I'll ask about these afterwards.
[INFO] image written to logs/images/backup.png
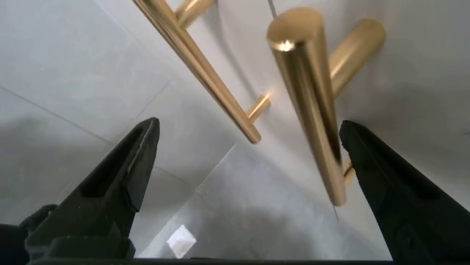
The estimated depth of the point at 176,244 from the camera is 41.2 inches.
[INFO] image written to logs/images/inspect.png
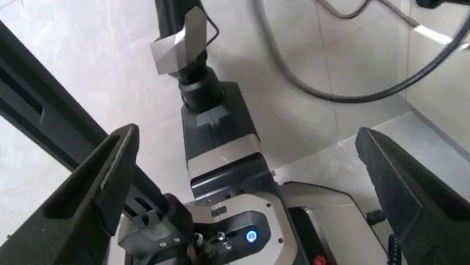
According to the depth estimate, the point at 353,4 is 30.2 inches from the camera.
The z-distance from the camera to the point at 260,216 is 20.7 inches.
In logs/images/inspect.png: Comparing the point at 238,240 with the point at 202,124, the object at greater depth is the point at 202,124.
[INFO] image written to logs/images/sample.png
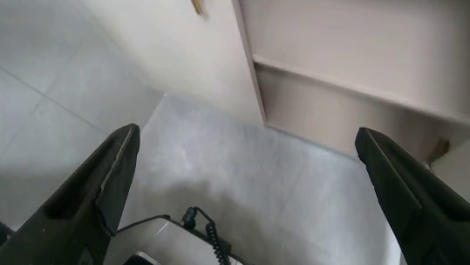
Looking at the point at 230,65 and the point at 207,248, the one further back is the point at 207,248.
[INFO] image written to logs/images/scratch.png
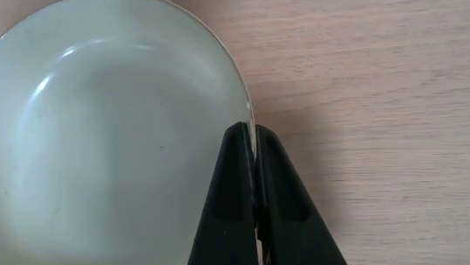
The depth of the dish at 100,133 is 6.0 inches.
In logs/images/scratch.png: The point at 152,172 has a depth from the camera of 5.8 inches.
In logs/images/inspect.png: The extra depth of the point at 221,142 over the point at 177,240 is 6.8 inches.
